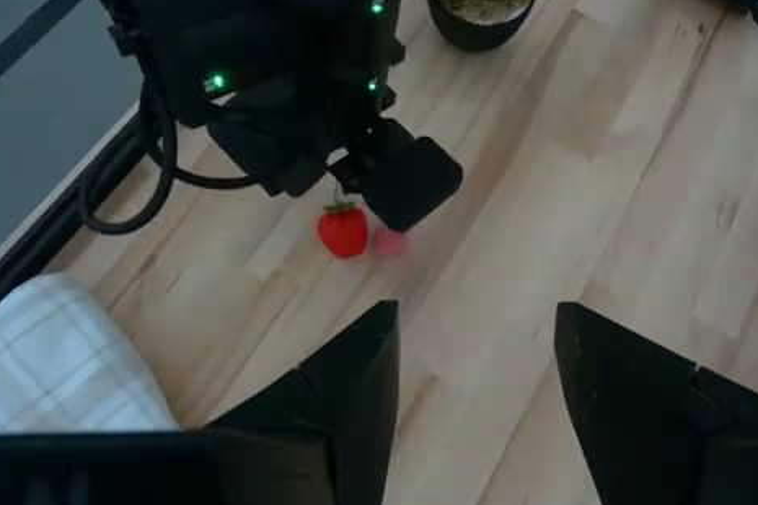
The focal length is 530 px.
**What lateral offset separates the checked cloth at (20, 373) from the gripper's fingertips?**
left: 277 millimeters

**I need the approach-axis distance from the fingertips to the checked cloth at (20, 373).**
about 191 millimeters

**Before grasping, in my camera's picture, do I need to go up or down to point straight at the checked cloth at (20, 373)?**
down

